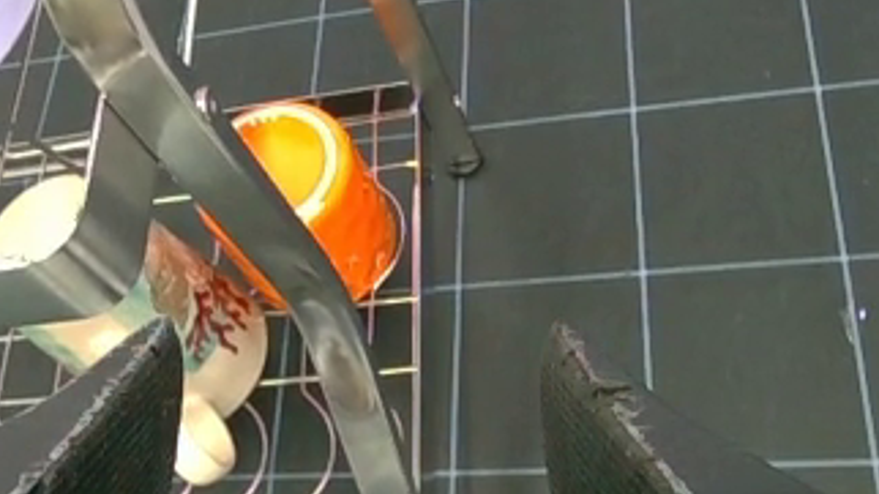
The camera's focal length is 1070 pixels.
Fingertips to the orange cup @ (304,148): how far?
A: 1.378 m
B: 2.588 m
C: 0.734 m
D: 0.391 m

D: 0.391 m

